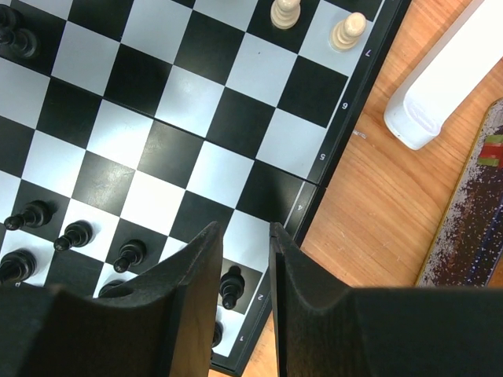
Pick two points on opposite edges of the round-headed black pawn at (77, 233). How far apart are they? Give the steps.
Real span ≈ 2.1 cm
Edge pixels: (56, 239), (92, 230)
Apparent span = √((92 − 56)² + (239 − 230)²) = 37 px
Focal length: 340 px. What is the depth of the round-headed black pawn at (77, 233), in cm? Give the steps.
Distance from the camera = focal length × real span ÷ apparent span = 340 × 2.1 ÷ 37 = 19.3 cm
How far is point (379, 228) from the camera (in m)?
0.22
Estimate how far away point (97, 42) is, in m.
0.19
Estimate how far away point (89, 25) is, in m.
0.19
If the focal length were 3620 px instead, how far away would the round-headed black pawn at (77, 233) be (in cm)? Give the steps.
Distance from the camera = focal length × real span ÷ apparent span = 3620 × 2.1 ÷ 37 = 205.5 cm
